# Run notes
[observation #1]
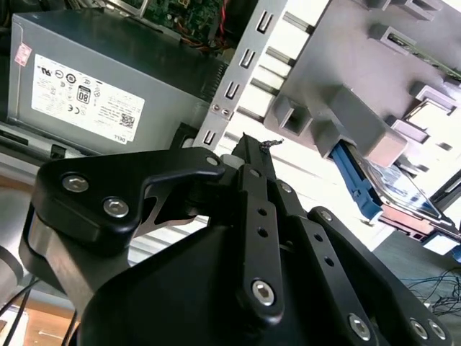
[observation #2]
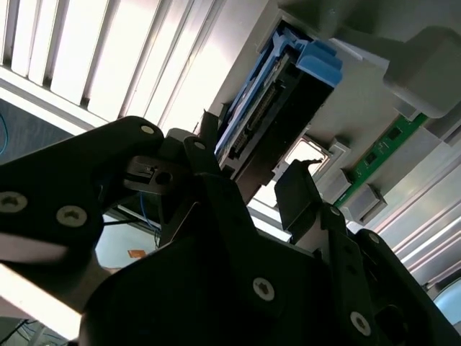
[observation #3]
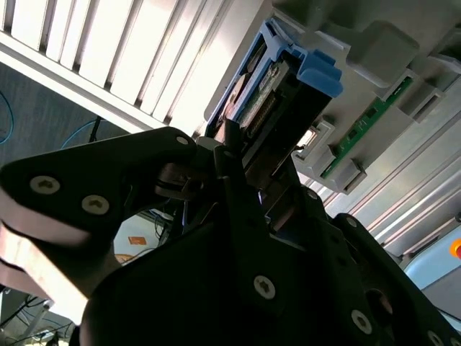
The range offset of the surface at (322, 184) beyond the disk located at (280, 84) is 24.2cm.
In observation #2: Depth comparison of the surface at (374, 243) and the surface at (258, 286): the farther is the surface at (374, 243).
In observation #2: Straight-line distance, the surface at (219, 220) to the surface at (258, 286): 2.0cm.
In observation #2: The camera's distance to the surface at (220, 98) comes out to 27.0cm.
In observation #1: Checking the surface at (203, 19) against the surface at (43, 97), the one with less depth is the surface at (43, 97).
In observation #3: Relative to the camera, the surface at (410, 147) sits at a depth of 33.8cm.
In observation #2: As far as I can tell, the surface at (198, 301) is 6.3cm from the camera.
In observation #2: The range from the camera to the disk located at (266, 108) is 11.9cm.
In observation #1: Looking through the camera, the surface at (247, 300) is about 6.0cm away.
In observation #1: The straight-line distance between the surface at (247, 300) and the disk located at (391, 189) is 27.1cm.
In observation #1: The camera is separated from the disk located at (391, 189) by 28.0cm.
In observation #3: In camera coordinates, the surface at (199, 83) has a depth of 32.5cm.
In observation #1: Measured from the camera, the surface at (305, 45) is 32.2cm away.
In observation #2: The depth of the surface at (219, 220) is 7.7cm.
